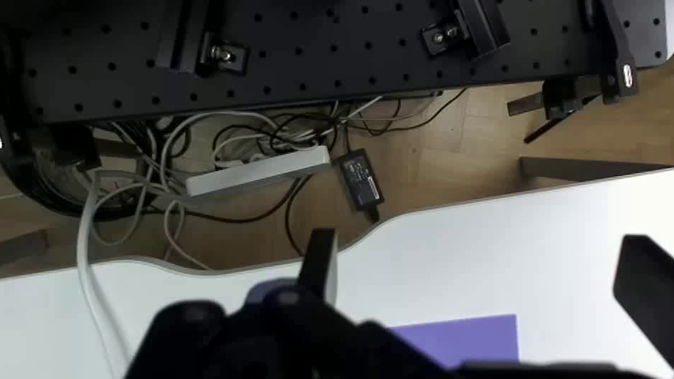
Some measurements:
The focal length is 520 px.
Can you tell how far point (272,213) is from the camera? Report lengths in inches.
Somewhere near 48.3 inches.
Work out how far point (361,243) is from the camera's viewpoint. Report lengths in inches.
I'd say 20.1 inches.
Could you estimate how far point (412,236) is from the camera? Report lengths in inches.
The depth is 20.2 inches.
